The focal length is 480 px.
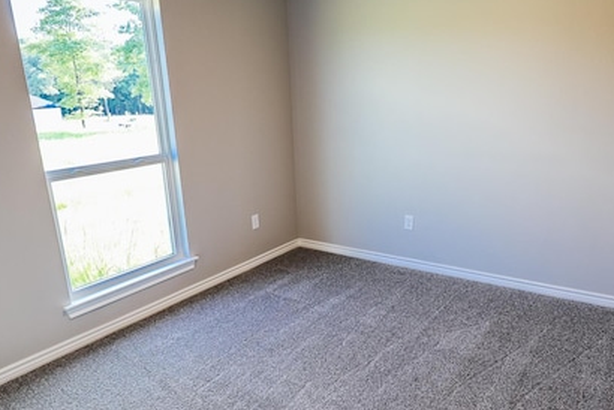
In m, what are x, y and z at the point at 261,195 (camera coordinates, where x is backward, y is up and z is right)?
(-3.98, 0.08, -0.37)

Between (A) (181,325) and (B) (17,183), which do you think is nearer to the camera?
(B) (17,183)

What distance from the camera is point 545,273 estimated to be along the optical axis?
3.21 m

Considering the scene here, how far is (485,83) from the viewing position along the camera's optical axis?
3.18 m

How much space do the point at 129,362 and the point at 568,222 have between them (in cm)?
284

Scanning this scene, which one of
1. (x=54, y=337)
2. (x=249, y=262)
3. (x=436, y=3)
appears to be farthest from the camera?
(x=249, y=262)

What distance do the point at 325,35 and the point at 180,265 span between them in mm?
2094

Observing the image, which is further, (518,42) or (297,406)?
(518,42)

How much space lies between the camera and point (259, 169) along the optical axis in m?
3.93

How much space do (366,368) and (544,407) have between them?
34.0 inches

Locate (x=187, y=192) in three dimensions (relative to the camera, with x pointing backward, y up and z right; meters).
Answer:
(-3.36, 0.08, -0.82)

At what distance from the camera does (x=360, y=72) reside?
146 inches

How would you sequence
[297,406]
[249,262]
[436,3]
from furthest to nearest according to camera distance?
[249,262] > [436,3] > [297,406]

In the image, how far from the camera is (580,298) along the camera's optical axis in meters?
3.09

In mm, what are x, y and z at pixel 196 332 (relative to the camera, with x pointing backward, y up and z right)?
(-2924, -787, -667)

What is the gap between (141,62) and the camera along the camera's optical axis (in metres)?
3.08

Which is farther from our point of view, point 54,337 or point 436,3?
point 436,3

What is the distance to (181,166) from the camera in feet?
10.8

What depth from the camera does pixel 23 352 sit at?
102 inches

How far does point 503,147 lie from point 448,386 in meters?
1.73

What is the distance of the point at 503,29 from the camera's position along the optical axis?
3.05 metres

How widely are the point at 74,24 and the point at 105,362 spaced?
73.0 inches

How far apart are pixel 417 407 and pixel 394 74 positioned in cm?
238
